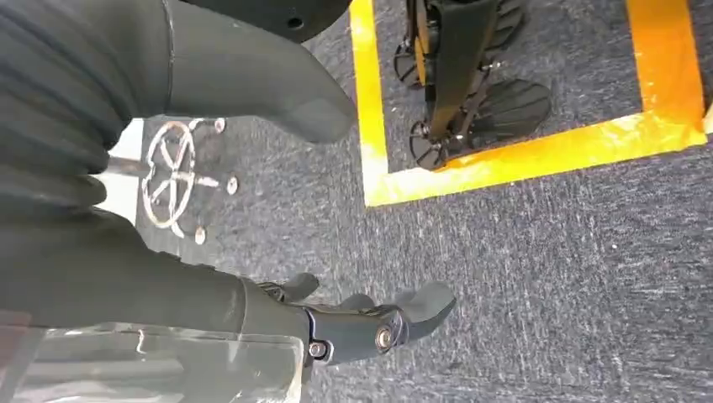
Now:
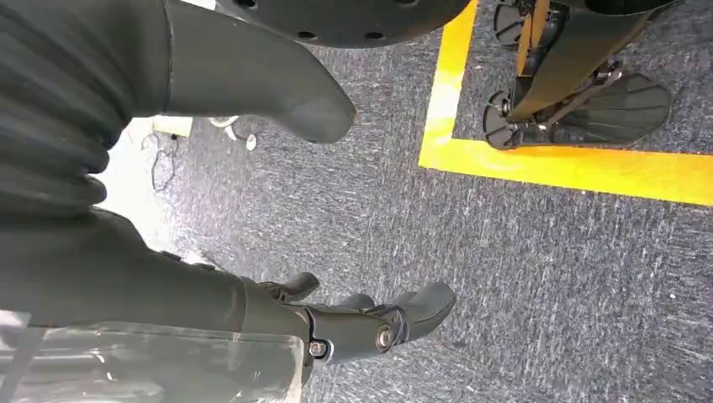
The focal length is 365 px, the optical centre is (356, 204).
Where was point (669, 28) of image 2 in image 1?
[526, 44]
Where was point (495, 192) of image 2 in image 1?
[440, 208]
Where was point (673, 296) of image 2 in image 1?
[615, 247]
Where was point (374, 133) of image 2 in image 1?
[318, 191]
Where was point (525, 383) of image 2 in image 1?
[526, 380]
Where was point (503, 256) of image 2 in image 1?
[466, 263]
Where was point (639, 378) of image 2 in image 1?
[620, 332]
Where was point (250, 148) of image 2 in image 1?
[199, 242]
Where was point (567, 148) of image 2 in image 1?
[487, 151]
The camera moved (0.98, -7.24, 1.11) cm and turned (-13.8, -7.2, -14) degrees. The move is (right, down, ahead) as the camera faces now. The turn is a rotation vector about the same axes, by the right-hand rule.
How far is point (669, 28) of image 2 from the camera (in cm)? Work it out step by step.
Match in image 1: (526, 44)
Lens distortion: small
Without the rotation = (526, 44) rotated by (13.8, 7.2, 14) degrees = (671, -28)
Disparity in y = -28 - 28 = -56 px
Pixels from centre = -28 - 204 = -232 px
Depth = (focal length * move down - pixels from centre * move ahead) / disparity = (365 * (-7.24) - (-232) * 1.11) / (-56) = (-2642.6 - (-257.52)) / (-56) = -2385.08 / (-56) = 42.6 cm
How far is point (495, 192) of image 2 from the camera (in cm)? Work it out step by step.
Match in image 1: (440, 208)
Lens distortion: small
Without the rotation = (440, 208) rotated by (13.8, 7.2, 14) degrees = (499, 145)
Disparity in y = 145 - 192 = -47 px
Pixels from centre = 145 - 204 = -59 px
Depth = (focal length * move down - pixels from centre * move ahead) / disparity = (365 * (-7.24) - (-59) * 1.11) / (-47) = (-2642.6 - (-65.49)) / (-47) = -2577.11 / (-47) = 54.8 cm
